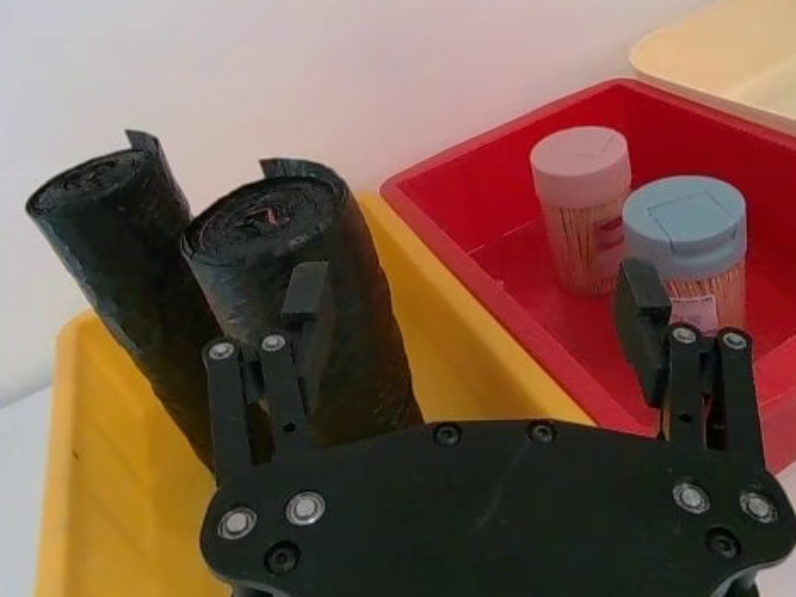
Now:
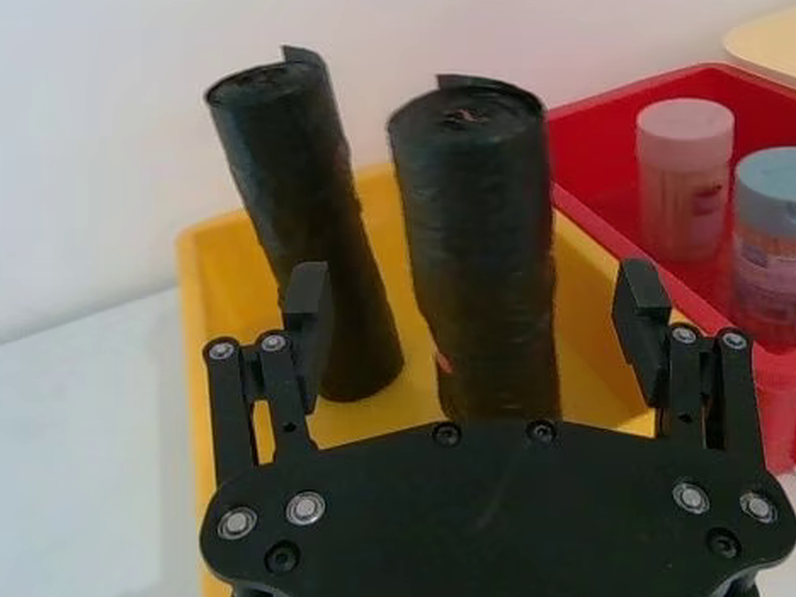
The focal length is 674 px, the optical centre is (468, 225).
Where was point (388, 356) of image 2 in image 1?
hidden
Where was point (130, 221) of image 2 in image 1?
[25, 309]
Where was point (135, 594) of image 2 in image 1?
out of view
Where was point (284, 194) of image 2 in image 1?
[128, 296]
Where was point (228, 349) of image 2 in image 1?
on the gripper
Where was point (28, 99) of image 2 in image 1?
out of view
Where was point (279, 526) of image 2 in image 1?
on the gripper
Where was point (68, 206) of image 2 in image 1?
out of view
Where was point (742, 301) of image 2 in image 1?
hidden
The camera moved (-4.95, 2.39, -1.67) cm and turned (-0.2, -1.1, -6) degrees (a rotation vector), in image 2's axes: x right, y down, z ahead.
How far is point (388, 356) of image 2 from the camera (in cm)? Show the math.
In image 1: hidden, so can't triangulate
Depth by eye ≈ 33.3 cm
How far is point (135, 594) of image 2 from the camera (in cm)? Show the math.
In image 1: out of view, so can't triangulate
Depth by eye ≈ 26.4 cm
